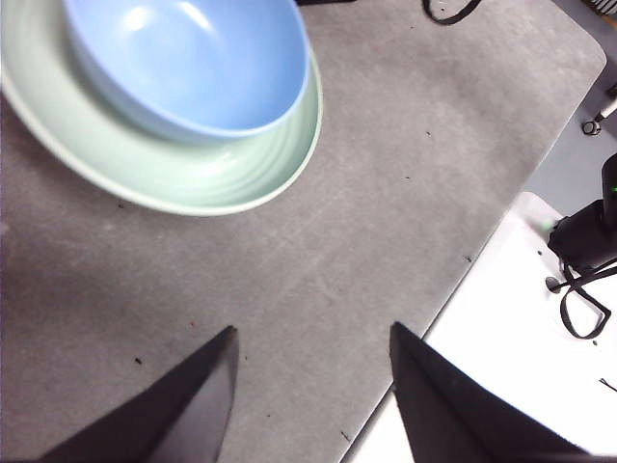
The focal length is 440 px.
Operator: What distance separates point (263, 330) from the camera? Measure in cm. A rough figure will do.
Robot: 34
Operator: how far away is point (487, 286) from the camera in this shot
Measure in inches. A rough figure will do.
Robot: 17
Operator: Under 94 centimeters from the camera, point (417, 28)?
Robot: yes
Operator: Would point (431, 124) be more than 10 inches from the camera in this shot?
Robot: yes
